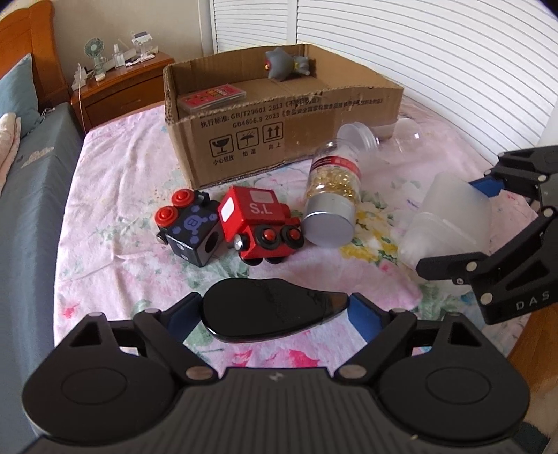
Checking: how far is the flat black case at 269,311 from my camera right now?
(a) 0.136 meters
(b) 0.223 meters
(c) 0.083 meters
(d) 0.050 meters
(a)
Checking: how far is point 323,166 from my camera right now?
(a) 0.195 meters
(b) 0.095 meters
(a)
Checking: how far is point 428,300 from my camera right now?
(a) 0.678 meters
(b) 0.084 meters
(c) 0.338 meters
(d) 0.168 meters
(d)
